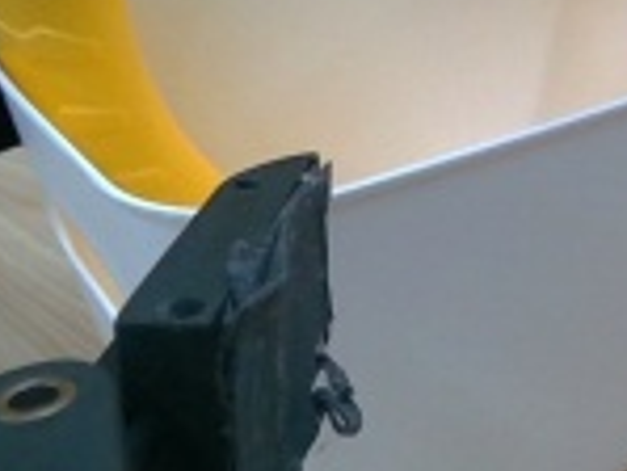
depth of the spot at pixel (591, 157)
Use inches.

The spot at pixel (591, 157) sits about 8.5 inches away.

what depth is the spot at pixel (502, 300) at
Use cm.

It's roughly 22.6 centimeters from the lens.

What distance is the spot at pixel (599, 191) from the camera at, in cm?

About 22.3 centimeters.

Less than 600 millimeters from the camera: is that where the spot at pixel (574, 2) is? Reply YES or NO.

YES

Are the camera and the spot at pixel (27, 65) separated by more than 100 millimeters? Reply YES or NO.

YES

